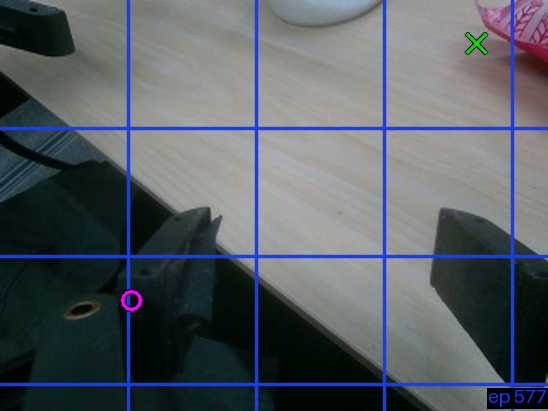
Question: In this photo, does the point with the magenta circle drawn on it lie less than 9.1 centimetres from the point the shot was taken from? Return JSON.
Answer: {"result": true}

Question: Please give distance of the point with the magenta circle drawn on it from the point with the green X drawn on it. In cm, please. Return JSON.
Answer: {"result_cm": 19.4}

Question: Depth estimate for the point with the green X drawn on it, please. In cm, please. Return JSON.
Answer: {"result_cm": 17.9}

